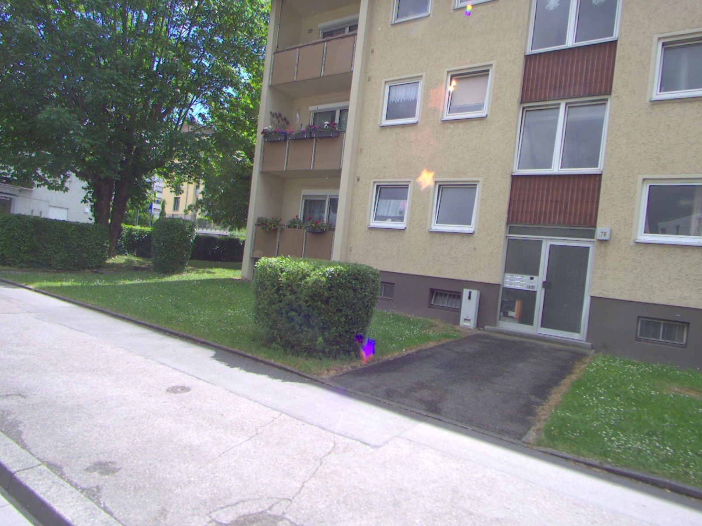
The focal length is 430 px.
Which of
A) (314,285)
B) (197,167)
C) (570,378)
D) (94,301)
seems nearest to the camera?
(314,285)

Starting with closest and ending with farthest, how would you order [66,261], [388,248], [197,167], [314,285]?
[314,285], [388,248], [66,261], [197,167]

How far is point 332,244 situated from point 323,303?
7.07 metres

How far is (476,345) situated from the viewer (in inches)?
315

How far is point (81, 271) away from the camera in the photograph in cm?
1395

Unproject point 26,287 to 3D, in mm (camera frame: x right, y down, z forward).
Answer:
(-6820, 513, 9629)

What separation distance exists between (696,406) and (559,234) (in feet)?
16.6

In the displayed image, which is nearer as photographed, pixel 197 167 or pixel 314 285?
pixel 314 285

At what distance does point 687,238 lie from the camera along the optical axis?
26.0 ft

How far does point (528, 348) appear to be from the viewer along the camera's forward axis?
8.05 m

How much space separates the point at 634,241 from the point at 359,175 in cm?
711

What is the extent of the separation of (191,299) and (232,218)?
15.0 metres

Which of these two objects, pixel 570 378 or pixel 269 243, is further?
pixel 269 243

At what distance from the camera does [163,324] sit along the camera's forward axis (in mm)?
7053

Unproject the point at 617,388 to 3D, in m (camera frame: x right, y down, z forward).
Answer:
(3.47, 1.57, 5.38)

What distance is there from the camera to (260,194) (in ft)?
48.4

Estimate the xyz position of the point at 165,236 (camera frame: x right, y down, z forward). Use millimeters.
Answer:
(-5408, -747, 13104)

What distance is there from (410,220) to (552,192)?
3.53 meters

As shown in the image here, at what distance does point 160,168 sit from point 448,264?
12.0 m

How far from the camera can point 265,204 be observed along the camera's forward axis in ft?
49.1

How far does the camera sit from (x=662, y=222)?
8.19 meters

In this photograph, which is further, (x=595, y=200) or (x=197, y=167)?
(x=197, y=167)

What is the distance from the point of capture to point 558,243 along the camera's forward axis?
9.40 metres
